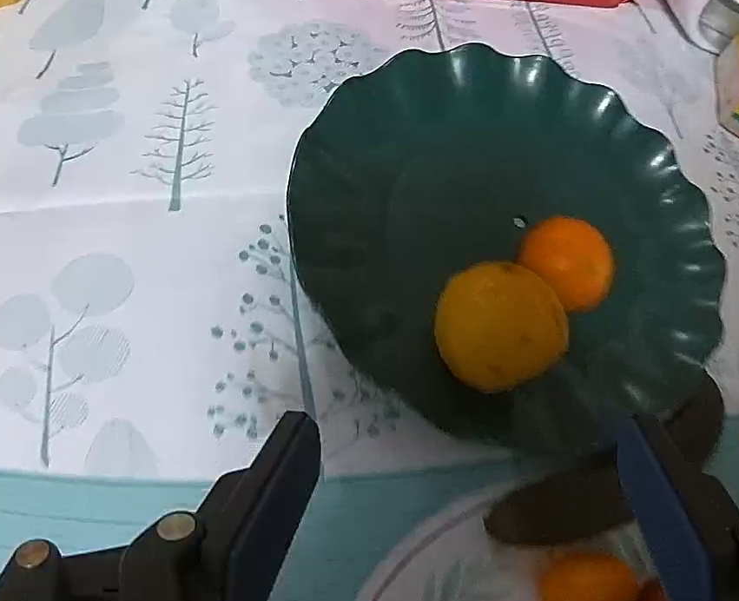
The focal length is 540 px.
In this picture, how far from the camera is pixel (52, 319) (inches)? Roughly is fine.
About 9 inches.
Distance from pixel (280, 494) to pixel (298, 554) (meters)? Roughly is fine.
About 0.13 meters.
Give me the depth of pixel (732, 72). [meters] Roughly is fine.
About 0.34 meters.
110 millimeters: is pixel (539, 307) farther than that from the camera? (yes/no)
Yes.
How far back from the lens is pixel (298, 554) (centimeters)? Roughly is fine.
About 20 centimeters.
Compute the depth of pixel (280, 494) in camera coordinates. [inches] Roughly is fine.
About 4 inches.
